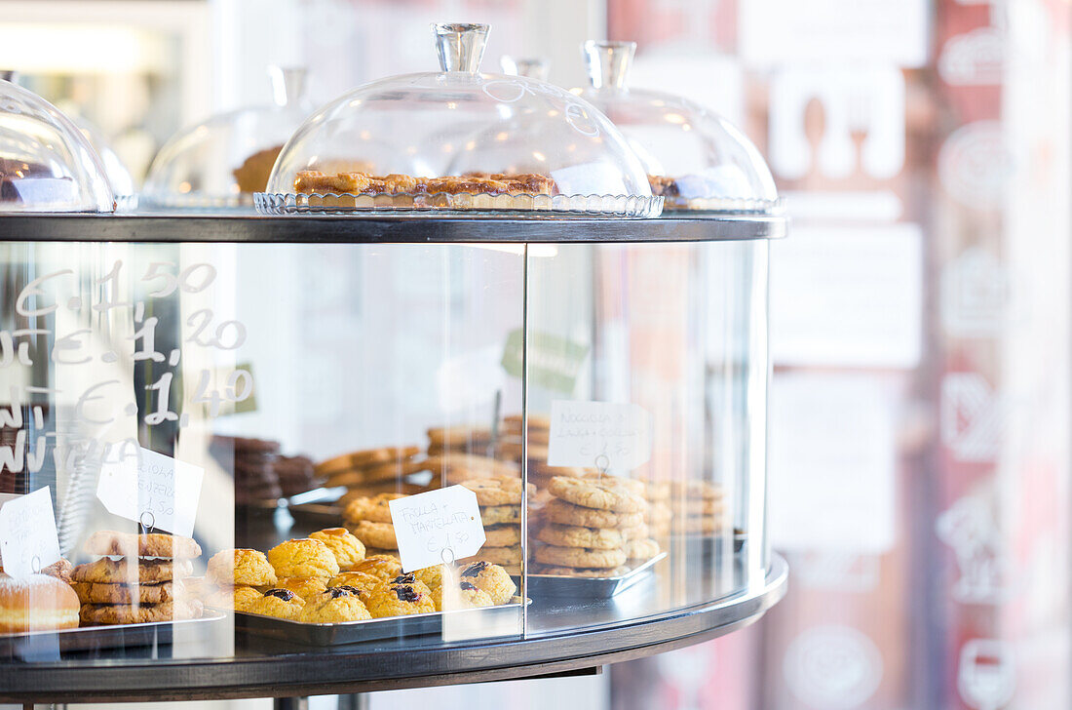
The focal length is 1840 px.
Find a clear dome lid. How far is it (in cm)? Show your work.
Pixel: (460, 147)
Edge pixels: (287, 143), (631, 150)
Apparent span = √((631 − 287)² + (150 − 143)²) = 344 px
Real span ≈ 28.3 cm
Distance = focal length × real span / apparent span = 1840 × 28.3 / 344 = 151.4 cm
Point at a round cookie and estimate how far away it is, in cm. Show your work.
Pixel: (132, 571)
Edge pixels: (71, 572), (193, 568)
Apparent span = √((193 − 71)² + (572 − 568)²) = 122 px
Real span ≈ 9.3 cm
Distance = focal length × real span / apparent span = 1840 × 9.3 / 122 = 140.3 cm
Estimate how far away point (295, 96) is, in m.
1.988
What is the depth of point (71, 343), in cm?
135.8
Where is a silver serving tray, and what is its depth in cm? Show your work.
Pixel: (392, 626)
Edge pixels: (235, 628), (520, 620)
Apparent span = √((520 − 235)² + (628 − 620)²) = 285 px
Real span ≈ 21.8 cm
Distance = focal length × real span / apparent span = 1840 × 21.8 / 285 = 140.7 cm
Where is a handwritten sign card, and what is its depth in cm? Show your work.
Pixel: (599, 434)
Edge pixels: (550, 433), (651, 438)
Apparent span = √((651 − 550)² + (438 − 433)²) = 101 px
Real span ≈ 8.4 cm
Distance = focal length × real span / apparent span = 1840 × 8.4 / 101 = 153.0 cm
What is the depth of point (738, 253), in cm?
158.8
